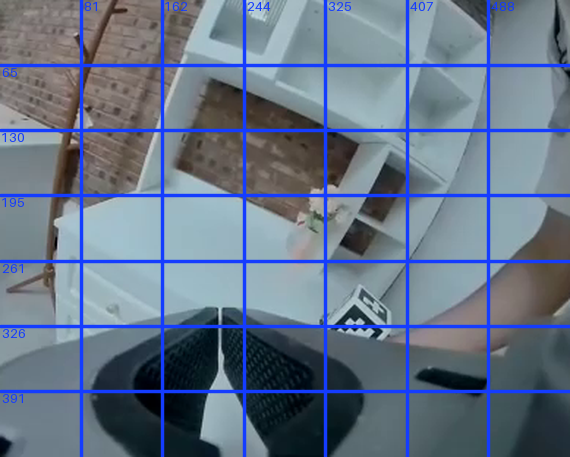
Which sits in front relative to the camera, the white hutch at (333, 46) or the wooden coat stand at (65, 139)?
wooden coat stand

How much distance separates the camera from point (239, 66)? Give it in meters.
0.535

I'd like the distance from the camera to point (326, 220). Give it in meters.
0.749

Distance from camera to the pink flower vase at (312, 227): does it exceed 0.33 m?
Yes

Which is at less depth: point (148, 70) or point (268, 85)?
point (268, 85)

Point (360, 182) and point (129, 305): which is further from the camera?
point (360, 182)

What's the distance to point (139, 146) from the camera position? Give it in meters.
0.859

